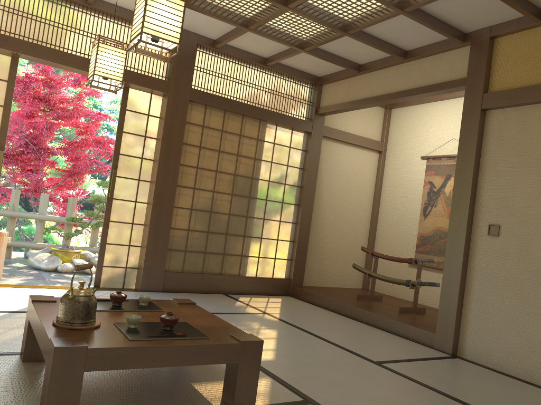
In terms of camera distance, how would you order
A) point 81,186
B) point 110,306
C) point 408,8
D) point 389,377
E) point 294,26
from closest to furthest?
1. point 110,306
2. point 389,377
3. point 408,8
4. point 294,26
5. point 81,186

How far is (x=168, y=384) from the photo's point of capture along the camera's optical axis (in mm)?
2575

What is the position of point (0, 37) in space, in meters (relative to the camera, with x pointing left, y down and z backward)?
(2.51, -1.54, -4.37)

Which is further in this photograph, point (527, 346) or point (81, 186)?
point (81, 186)

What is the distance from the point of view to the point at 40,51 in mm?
4551

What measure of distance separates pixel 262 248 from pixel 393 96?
2474 millimetres

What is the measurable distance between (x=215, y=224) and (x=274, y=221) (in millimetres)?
861

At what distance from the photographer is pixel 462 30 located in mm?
4437

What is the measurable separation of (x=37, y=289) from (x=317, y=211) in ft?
11.8

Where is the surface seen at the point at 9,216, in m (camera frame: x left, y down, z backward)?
(3.79, 0.20, -6.81)

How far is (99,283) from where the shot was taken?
201 inches

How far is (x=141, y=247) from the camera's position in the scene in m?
5.30

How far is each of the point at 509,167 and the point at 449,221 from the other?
695 millimetres

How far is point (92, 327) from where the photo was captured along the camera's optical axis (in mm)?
2231

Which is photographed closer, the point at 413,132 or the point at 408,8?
the point at 408,8

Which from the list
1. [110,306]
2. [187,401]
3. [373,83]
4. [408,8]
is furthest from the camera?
[373,83]

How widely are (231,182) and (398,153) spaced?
264 centimetres

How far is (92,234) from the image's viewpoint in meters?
7.53

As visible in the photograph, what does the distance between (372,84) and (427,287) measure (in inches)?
107

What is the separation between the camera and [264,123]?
238 inches

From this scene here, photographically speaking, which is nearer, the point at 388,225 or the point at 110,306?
the point at 110,306

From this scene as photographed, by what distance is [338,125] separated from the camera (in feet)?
21.9

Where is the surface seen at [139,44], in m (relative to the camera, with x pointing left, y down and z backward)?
(0.74, -0.90, -2.67)
